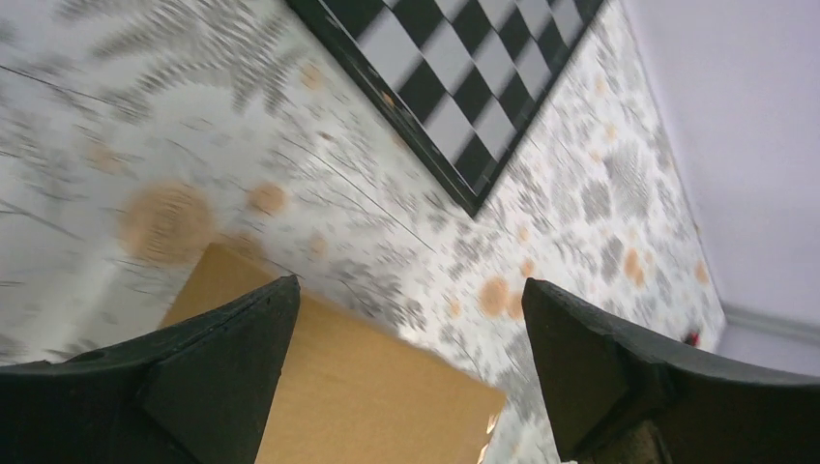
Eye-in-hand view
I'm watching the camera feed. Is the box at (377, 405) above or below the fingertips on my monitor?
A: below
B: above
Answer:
A
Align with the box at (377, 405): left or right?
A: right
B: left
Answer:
B
